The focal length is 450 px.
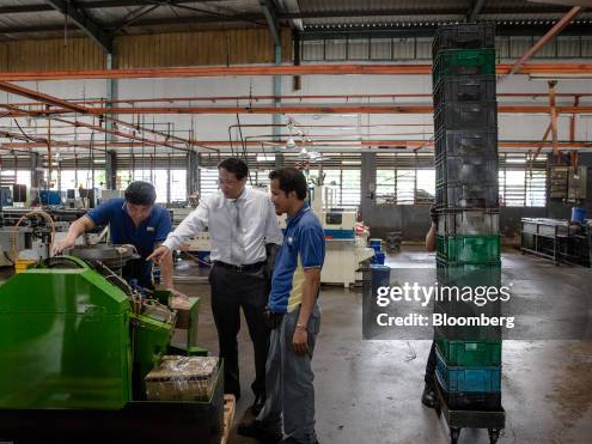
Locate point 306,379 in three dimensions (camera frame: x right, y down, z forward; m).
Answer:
(0.05, 0.80, 2.28)

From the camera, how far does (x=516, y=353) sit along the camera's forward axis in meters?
4.09

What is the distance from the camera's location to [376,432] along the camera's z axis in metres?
2.64

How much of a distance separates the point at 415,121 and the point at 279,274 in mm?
10780

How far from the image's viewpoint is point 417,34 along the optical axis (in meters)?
11.2

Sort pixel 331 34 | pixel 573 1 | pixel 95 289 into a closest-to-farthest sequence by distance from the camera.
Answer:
pixel 95 289 < pixel 573 1 < pixel 331 34

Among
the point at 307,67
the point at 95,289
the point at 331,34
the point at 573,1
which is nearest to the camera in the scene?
the point at 95,289

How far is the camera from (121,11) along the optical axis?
1078 centimetres

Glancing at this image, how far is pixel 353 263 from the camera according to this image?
6.71 metres

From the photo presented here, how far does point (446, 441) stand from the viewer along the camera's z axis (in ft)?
8.32

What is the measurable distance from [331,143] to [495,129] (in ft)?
31.0

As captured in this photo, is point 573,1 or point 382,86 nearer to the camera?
point 573,1

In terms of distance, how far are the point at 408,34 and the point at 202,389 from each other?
11289mm

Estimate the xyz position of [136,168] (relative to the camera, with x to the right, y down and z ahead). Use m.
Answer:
(-4.66, -1.58, 13.22)

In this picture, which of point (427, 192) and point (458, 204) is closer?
point (458, 204)

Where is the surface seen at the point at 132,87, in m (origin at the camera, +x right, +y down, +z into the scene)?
(-4.44, -3.63, 12.24)

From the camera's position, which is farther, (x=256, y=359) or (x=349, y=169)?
(x=349, y=169)

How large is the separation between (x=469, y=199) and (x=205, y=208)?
156 cm

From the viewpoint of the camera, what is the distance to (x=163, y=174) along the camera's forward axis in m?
13.2

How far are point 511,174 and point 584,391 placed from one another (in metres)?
10.5

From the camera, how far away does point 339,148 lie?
41.0ft

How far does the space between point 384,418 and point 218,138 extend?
1062 centimetres

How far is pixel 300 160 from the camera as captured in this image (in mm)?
10080
